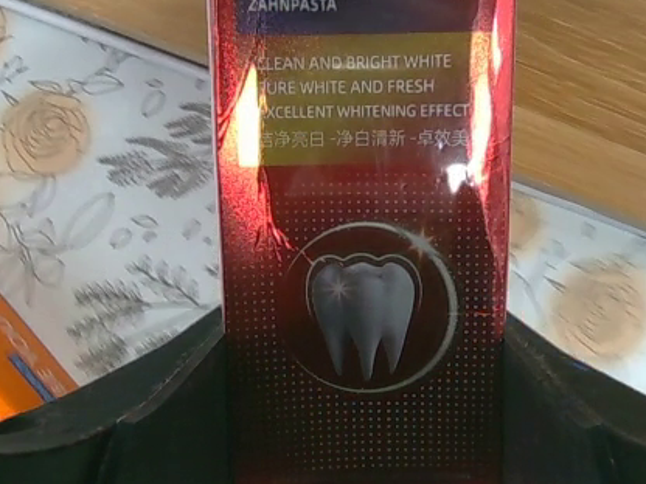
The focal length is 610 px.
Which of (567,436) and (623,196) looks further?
(623,196)

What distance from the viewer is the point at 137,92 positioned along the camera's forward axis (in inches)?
7.46

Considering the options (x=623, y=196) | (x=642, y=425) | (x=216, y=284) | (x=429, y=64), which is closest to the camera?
(x=642, y=425)

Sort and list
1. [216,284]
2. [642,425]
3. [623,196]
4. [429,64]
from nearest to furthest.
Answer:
[642,425], [429,64], [623,196], [216,284]

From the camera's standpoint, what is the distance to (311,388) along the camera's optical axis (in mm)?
120

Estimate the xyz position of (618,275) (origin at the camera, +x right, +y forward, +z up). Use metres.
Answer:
(0.088, 0.175, -0.010)

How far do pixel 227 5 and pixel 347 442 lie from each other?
0.285 feet

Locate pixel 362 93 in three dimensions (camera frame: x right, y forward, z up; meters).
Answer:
(0.008, 0.114, 0.028)

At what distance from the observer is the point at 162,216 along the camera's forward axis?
18.7cm

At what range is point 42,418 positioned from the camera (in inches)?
3.17

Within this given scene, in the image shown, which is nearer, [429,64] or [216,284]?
[429,64]

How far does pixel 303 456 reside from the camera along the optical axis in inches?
4.76

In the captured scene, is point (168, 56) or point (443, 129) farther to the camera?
point (168, 56)

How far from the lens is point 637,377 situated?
6.80 inches

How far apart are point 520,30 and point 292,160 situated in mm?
92

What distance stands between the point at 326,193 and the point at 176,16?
91mm

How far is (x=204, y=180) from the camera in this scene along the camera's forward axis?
0.186m

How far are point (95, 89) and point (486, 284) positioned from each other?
5.37 inches

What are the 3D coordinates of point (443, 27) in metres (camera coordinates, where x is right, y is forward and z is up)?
(0.022, 0.112, 0.040)

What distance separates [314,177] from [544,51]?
0.092 meters

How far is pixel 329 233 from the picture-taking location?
117 mm

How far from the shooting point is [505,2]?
112 millimetres
